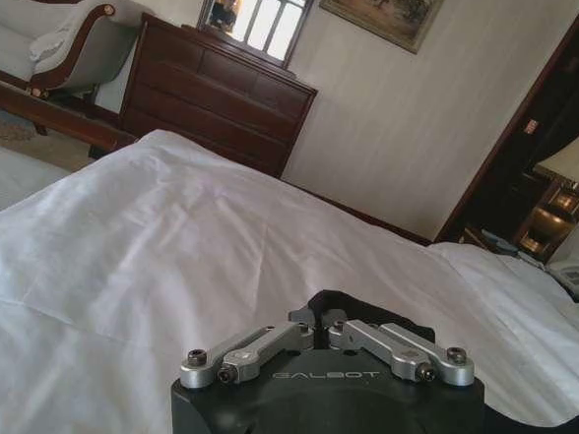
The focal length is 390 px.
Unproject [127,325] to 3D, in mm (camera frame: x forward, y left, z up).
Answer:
(479, 201, -135)

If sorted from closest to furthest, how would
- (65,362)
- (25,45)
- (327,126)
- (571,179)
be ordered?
(65,362) → (571,179) → (25,45) → (327,126)

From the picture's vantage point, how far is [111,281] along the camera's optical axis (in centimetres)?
53.7

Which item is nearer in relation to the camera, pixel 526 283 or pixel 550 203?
pixel 526 283

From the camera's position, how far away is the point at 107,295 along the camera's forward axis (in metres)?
0.511

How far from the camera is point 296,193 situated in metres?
1.223

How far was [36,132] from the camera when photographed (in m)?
2.342

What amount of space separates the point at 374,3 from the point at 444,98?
2.924 feet

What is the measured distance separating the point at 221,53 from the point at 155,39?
407 mm

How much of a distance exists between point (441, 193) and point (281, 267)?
2924 mm

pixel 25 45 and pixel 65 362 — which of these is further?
pixel 25 45

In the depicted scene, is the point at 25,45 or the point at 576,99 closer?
the point at 25,45

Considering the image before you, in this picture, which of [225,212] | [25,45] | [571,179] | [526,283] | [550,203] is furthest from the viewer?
[25,45]

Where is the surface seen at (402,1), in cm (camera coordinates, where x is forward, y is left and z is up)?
(279.6, -80.6, 154.0)

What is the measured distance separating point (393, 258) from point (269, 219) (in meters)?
0.391

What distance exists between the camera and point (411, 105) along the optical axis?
3.065m

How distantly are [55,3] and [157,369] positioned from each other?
3.063 m

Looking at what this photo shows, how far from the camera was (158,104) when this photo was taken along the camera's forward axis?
255.7 cm

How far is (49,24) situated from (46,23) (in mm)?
20

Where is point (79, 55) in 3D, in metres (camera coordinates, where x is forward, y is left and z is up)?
(2.208, 1.181, 0.907)

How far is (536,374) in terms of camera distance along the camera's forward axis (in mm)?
808

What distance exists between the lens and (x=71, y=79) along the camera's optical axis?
2.286 m

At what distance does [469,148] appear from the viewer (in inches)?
125.88
